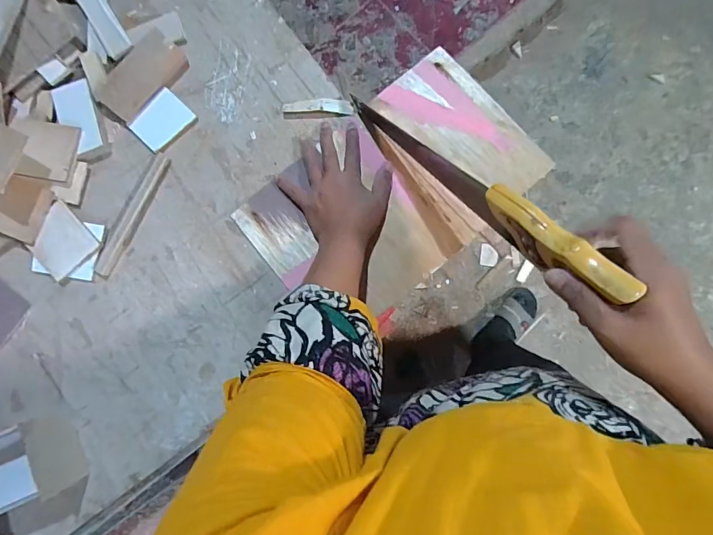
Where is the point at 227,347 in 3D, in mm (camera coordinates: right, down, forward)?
(-163, 102, 523)

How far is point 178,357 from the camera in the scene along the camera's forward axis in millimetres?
523

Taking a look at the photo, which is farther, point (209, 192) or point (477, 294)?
point (477, 294)

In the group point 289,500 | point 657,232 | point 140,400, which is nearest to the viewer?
point 289,500

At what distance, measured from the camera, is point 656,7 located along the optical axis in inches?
46.91

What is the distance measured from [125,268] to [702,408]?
1.964ft

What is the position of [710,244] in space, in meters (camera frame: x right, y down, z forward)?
(0.973, -0.064, 1.133)

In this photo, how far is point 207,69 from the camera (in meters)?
0.562

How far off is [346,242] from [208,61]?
33.1 cm

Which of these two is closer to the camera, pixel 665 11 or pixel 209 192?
pixel 209 192

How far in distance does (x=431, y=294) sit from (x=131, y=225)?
33.74 inches

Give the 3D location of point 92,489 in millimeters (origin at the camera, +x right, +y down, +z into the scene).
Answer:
(-326, 275, 511)

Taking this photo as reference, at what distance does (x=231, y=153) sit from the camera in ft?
1.805

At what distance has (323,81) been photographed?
1.810 ft

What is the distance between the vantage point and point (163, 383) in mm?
522

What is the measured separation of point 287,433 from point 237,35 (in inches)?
21.15

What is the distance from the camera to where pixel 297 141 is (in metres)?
0.545

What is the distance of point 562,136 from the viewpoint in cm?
119.3

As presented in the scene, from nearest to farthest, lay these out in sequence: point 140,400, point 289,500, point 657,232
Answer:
point 289,500 → point 140,400 → point 657,232

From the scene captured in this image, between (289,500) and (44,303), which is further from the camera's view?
(44,303)

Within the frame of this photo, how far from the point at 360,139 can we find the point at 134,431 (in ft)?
1.528

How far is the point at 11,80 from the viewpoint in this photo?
543 millimetres

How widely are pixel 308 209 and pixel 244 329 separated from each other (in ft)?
0.569
